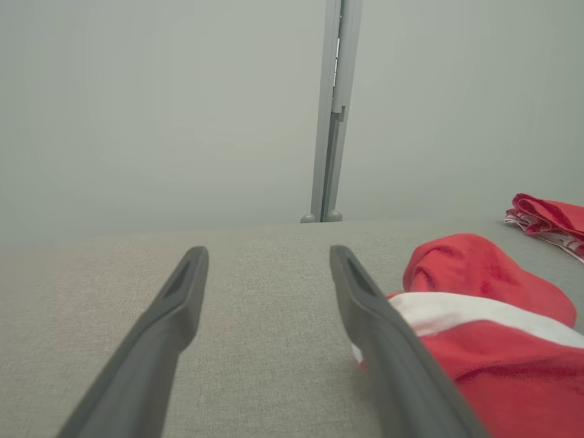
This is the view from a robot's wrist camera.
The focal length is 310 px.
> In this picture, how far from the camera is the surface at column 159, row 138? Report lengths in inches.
~25.1in
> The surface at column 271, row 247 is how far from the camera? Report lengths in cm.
~38.9cm
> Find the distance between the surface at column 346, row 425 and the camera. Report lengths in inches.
~7.4in
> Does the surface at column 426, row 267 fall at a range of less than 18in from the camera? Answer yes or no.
yes
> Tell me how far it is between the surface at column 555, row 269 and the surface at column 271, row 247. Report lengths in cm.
~33.9cm
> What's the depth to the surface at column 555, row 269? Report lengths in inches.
~14.4in
